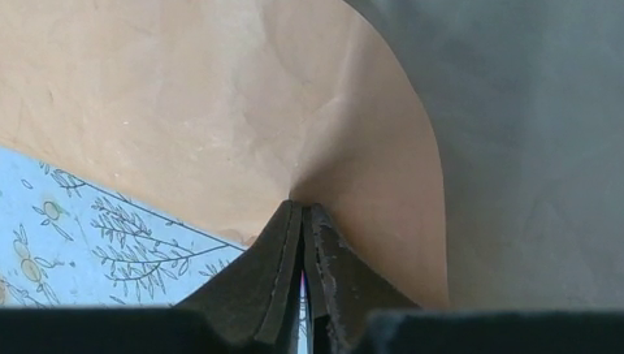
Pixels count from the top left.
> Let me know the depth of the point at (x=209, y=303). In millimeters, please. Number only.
81
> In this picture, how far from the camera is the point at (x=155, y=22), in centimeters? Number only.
15.1
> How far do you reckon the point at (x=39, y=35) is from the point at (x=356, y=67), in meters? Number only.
0.111
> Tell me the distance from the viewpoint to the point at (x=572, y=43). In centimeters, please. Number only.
10.6
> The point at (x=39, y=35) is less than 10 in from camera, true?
Yes
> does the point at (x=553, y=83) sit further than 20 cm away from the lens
No
